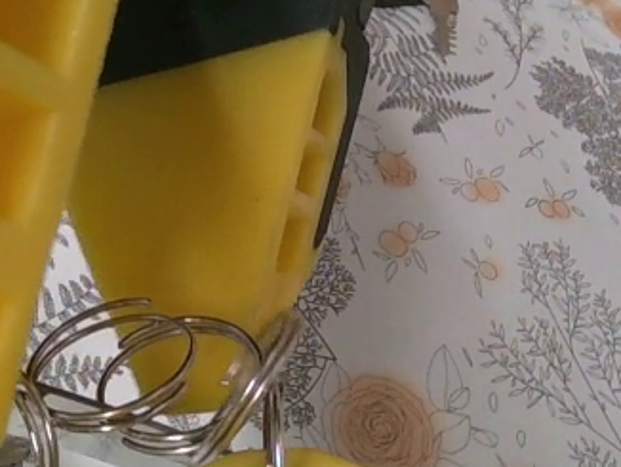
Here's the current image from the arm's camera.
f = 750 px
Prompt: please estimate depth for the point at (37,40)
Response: Approximately 6.1 centimetres

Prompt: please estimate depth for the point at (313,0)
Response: Approximately 11.5 centimetres

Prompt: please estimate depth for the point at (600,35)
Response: Approximately 43.5 centimetres

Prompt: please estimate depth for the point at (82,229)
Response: Approximately 12.1 centimetres

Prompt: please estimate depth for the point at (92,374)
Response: Approximately 23.8 centimetres

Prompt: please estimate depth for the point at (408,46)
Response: Approximately 37.4 centimetres

